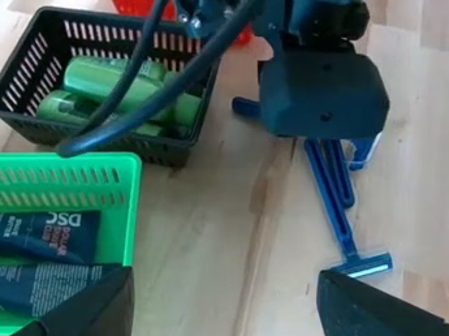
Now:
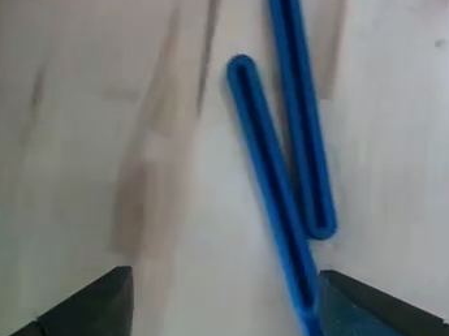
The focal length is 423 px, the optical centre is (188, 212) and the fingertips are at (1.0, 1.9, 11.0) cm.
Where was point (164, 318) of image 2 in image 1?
[274, 240]
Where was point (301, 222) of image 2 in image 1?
[338, 201]
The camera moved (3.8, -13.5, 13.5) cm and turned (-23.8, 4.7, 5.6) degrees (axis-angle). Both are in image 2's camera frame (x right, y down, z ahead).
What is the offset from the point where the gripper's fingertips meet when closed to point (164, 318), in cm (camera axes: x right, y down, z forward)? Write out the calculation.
Match in image 1: (274, 240)
Lens distortion: small
With the camera's turn undone = (274, 240) rotated by (23.8, -4.7, -5.6) degrees = (236, 51)
Disparity in y = 51 - 318 = -267 px
Pixels from centre = 51 - 212 = -161 px
Depth = (focal length × move down - pixels from centre × move ahead) / disparity = (423 × (-13.5) - (-161) × 13.5) / (-267) = (-5710.5 - (-2173.5)) / (-267) = -3537 / (-267) = 13.2 cm
Right of the camera = (x - centre x) × depth / focal length = (164 - 188) × 13.2 / 423 = -0.7 cm
Down from the camera = (y - centre y) × depth / focal length = (318 - 212) × 13.2 / 423 = 3.3 cm
Offset = (right, down, depth) - fingertips = (-0.7, 3.3, 13.2) - (1.0, 1.9, 11.0) = (-1.7, 1.4, 2.2) cm
Would the fingertips close on that exact spot? no
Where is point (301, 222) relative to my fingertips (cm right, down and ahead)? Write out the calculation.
Match in image 1: (338, 201)
Lens distortion: small
With the camera's turn undone = (338, 201) rotated by (23.8, -4.7, -5.6) degrees = (303, 0)
Disparity in y = 0 - 222 = -222 px
Pixels from centre = 0 - 212 = -212 px
Depth = (focal length × move down - pixels from centre × move ahead) / disparity = (423 × (-13.5) - (-212) × 13.5) / (-222) = (-5710.5 - (-2862)) / (-222) = -2848.5 / (-222) = 12.8 cm
Right of the camera = (x - centre x) × depth / focal length = (301 - 188) × 12.8 / 423 = 3.4 cm
Down from the camera = (y - centre y) × depth / focal length = (222 - 212) × 12.8 / 423 = 0.3 cm
Offset = (right, down, depth) - fingertips = (3.4, 0.3, 12.8) - (1.0, 1.9, 11.0) = (2.4, -1.6, 1.8) cm
Would the fingertips close on that exact spot? no
